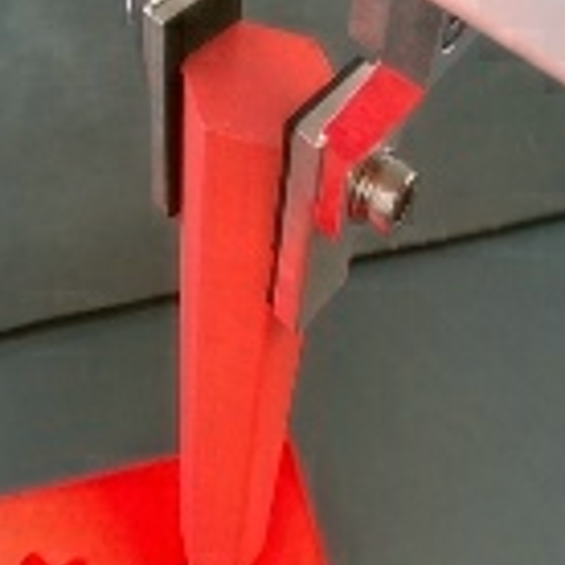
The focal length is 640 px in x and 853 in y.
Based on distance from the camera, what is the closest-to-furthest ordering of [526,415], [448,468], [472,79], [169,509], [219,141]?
1. [219,141]
2. [169,509]
3. [448,468]
4. [526,415]
5. [472,79]

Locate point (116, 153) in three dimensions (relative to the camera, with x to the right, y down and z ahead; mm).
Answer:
(-99, -58, 380)

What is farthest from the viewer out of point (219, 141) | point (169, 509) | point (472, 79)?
point (472, 79)

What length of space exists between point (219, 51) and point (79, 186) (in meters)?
0.265

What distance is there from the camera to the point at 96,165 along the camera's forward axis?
37.7cm

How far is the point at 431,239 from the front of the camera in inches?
17.63

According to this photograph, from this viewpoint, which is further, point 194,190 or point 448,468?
point 448,468

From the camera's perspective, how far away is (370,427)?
36.4cm

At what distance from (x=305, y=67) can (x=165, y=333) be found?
268 millimetres

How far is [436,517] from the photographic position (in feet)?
1.109

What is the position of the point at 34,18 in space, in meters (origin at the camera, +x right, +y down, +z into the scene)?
(-0.142, -0.114, 0.364)

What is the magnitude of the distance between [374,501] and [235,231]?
0.774ft

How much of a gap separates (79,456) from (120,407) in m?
0.032

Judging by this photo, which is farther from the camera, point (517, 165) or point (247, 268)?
point (517, 165)

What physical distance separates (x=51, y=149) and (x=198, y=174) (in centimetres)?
27.3

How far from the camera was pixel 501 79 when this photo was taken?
0.444 m

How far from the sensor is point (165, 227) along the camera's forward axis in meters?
0.390

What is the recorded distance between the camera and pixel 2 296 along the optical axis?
363mm

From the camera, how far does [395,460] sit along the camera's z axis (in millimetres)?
355

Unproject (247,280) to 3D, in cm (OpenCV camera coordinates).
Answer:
(-0.8, 0.0, 13.9)

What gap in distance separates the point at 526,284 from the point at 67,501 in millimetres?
311

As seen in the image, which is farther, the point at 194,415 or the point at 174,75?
the point at 194,415

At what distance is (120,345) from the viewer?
0.378 meters
